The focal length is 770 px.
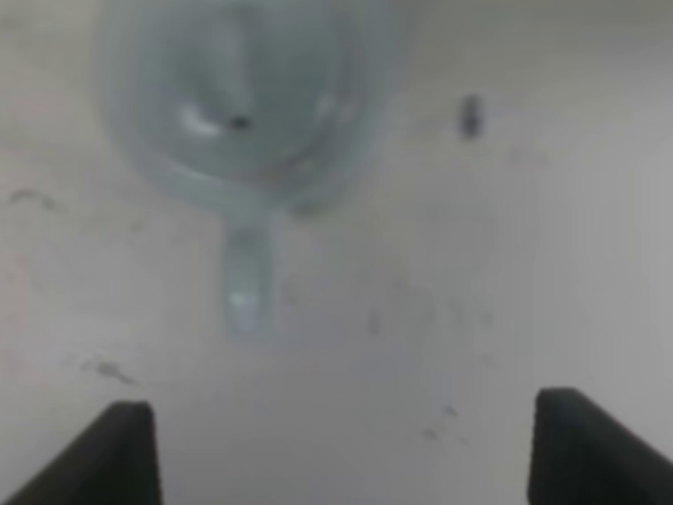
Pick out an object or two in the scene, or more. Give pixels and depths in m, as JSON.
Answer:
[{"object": "teapot", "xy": [239, 68], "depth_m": 0.223}]

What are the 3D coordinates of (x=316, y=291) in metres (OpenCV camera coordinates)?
(-0.006, 0.012, 0.243)

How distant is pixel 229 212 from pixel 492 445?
116 millimetres

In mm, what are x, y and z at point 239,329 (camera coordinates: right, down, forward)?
(-31, 25, 246)

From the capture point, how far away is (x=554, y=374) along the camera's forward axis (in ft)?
0.825

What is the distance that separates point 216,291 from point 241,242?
18 millimetres

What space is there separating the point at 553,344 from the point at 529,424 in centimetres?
2.8

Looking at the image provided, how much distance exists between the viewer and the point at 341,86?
0.742ft

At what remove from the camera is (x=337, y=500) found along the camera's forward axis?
0.263m

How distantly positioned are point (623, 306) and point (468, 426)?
62mm

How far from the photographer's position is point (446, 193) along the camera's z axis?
0.772ft

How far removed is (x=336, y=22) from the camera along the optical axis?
221 mm

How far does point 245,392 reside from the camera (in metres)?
0.252

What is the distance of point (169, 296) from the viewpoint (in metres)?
0.242

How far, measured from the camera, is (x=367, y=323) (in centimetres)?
24.6
